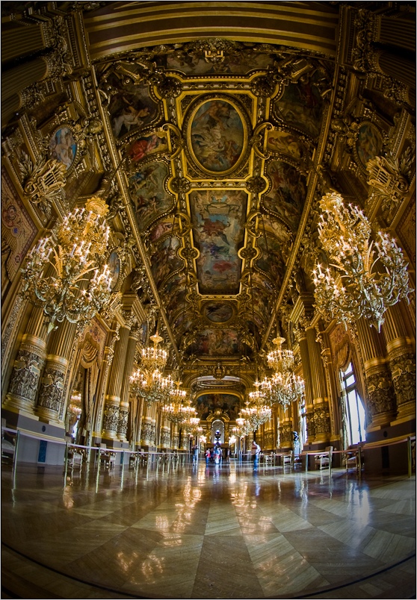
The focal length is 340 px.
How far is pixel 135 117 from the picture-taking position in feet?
33.1

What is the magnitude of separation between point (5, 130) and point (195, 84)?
577cm

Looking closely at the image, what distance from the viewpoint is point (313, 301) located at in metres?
14.4

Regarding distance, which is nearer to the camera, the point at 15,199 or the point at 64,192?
the point at 15,199

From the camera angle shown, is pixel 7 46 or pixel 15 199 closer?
pixel 7 46

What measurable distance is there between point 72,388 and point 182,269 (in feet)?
32.1

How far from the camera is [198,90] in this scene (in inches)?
388

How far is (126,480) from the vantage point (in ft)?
21.9

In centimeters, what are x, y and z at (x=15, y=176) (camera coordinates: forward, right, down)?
(669, -381, -244)

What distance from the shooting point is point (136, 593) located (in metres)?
1.44

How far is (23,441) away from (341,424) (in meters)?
10.1

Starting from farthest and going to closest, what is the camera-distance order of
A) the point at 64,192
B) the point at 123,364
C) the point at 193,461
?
the point at 193,461
the point at 123,364
the point at 64,192

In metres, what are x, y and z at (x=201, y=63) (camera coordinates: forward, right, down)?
(9.18, -0.19, -6.42)

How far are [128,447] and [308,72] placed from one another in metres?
13.5

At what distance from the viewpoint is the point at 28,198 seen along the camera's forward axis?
7117mm

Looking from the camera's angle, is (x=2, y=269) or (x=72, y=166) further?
(x=72, y=166)

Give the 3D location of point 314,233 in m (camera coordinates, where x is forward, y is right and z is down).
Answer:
(12.08, 3.79, -2.38)

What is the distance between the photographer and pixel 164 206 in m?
13.9

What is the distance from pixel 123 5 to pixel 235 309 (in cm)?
1799

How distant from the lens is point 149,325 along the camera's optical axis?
58.2 ft

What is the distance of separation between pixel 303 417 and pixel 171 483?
12.1 metres

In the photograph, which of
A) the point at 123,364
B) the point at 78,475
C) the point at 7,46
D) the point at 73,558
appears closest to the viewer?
the point at 73,558

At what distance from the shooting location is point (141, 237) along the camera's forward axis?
13.8 m
